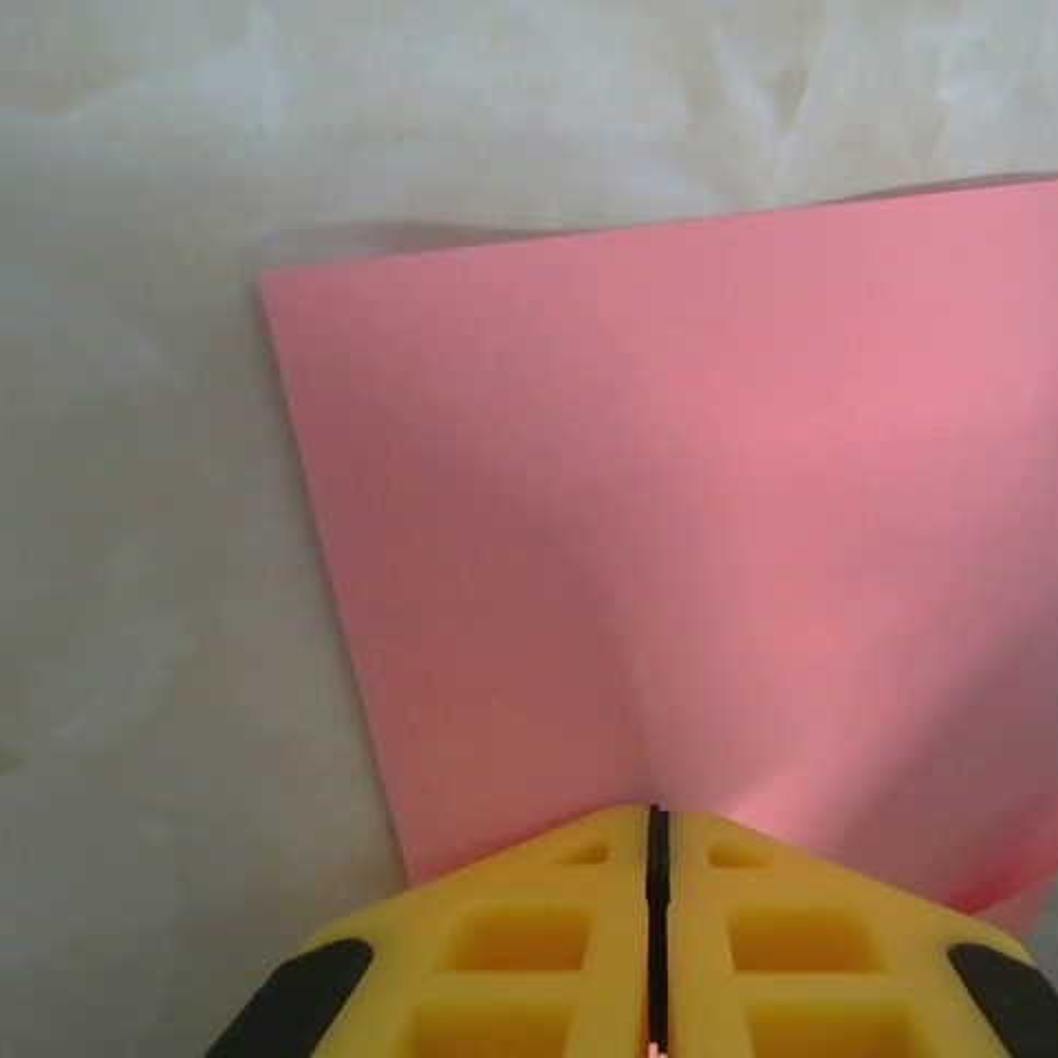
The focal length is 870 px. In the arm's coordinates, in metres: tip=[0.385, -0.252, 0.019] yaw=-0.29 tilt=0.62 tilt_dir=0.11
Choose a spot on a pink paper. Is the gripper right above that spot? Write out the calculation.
Pink paper: at (691, 505)
Going straight down, the gripper lands at: (646, 840)
Gap right in the picture ~ 0.005 m
Gap up in the picture ~ 0.037 m
Picture right, in the arm's axes = (cos(yaw), sin(yaw)) = (cos(-0.29), sin(-0.29)) = (0.958, -0.286)
Picture up, in the arm's axes = (-sin(yaw), cos(yaw)) = (0.286, 0.958)
Move = gap right * picture right + gap up * picture up = 0.005 * (0.958, -0.286) + 0.037 * (0.286, 0.958) = (0.015, 0.034) m
Target = tip + move = (0.385, -0.252) + (0.015, 0.034) = (0.400, -0.218) m
Length of the move = sqrt(0.015**2 + 0.034**2) = 0.037 m
Lined up (within 0.02 m)? 0.037 >= 0.02, so no
